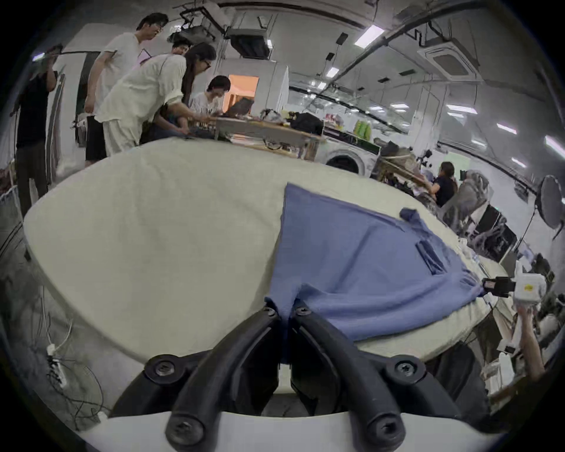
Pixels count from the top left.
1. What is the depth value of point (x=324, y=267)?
244 millimeters.
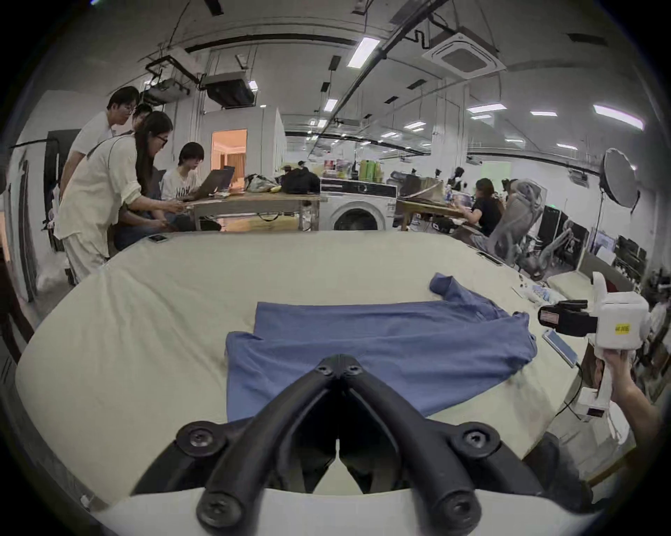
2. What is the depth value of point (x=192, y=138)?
3778 millimeters.
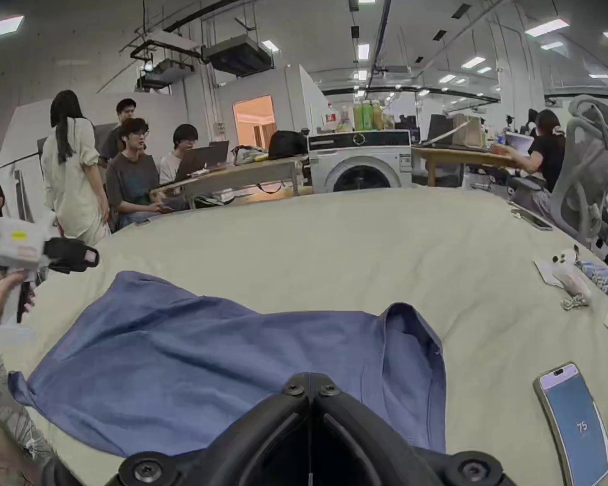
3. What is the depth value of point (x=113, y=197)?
1304 millimeters.
